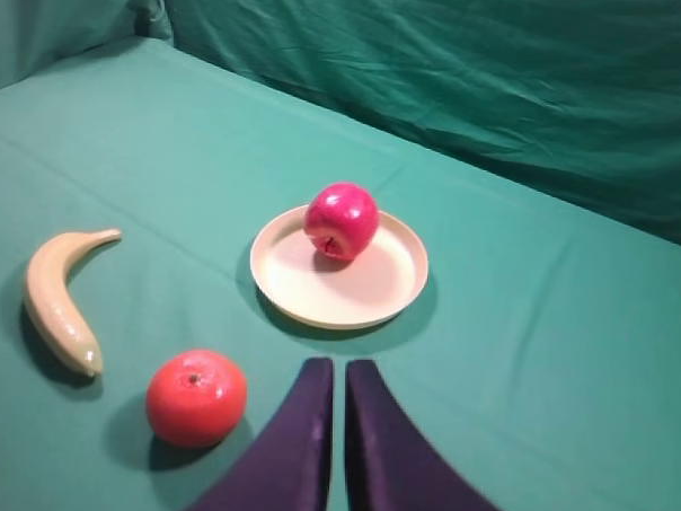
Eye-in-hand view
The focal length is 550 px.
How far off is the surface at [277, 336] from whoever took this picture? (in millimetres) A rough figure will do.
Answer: 502
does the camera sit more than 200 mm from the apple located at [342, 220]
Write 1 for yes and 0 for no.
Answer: 1
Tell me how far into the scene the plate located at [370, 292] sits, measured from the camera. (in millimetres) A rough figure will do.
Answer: 536
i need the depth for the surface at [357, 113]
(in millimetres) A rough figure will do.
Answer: 777
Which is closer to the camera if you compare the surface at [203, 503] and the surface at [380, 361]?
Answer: surface at [203, 503]
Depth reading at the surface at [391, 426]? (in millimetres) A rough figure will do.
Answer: 89
